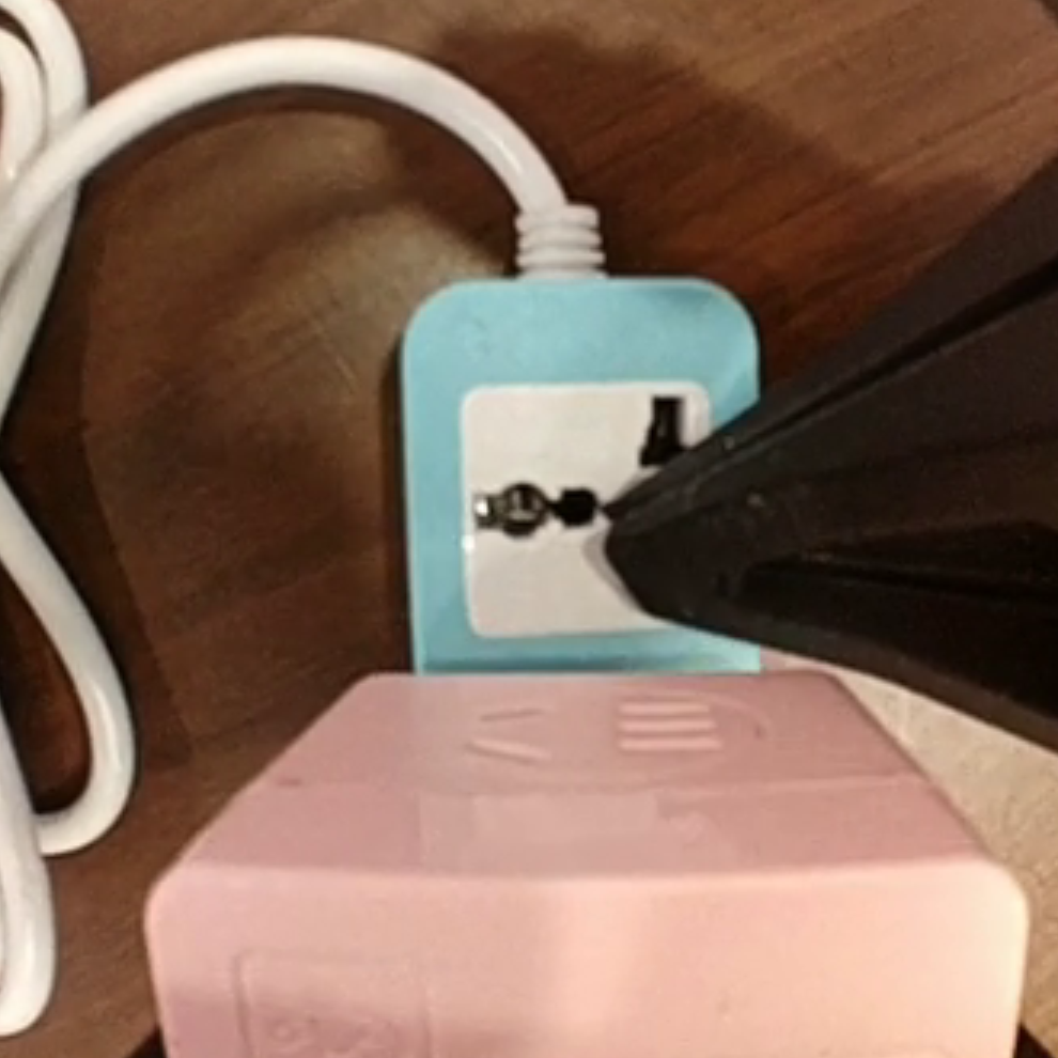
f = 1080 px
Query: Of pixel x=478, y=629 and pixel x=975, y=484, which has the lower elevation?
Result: Pixel x=478, y=629
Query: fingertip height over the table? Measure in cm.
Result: Approximately 8.4 cm
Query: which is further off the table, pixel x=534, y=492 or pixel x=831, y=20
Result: Pixel x=534, y=492
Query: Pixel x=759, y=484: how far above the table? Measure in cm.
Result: Approximately 6.2 cm
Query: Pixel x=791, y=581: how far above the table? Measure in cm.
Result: Approximately 4.7 cm
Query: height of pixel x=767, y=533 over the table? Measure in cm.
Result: Approximately 6.0 cm
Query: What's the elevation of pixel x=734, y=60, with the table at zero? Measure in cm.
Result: Approximately 0.0 cm
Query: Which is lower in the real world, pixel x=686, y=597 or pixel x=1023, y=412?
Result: Pixel x=686, y=597
